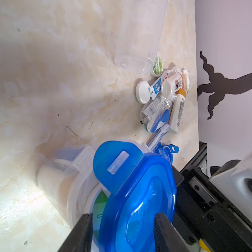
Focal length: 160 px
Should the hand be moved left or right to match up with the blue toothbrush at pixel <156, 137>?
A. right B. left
A.

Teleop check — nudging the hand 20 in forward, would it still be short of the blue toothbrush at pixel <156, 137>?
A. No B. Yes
A.

